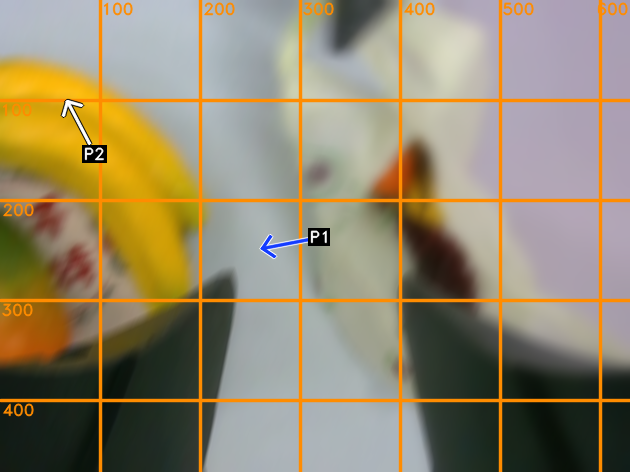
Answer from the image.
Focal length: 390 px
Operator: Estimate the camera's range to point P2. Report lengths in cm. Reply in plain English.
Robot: Measured from the camera, point P2 is 22.4 centimetres away.
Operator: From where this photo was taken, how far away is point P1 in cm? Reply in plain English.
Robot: In this image, the depth of point P1 is roughly 38.1 centimetres.
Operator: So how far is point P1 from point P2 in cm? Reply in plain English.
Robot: Measured point to point, point P1 and point P2 are 20.3 centimetres apart.
